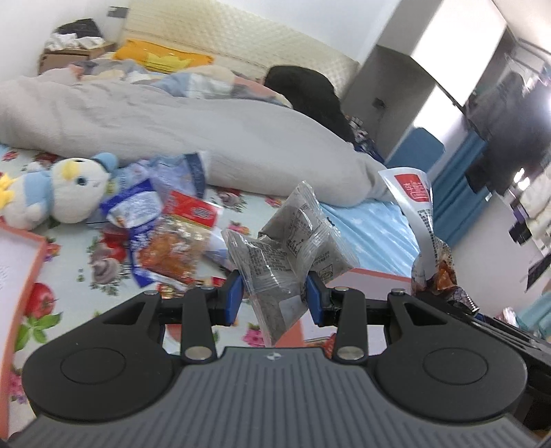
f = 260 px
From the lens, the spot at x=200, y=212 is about 46.8 cm away.
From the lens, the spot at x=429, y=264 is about 15.7 cm away.
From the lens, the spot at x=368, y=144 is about 200.7 cm away.
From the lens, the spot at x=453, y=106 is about 162.0 cm away.
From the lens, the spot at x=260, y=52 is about 158.8 cm away.
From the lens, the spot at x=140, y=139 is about 53.6 cm away.
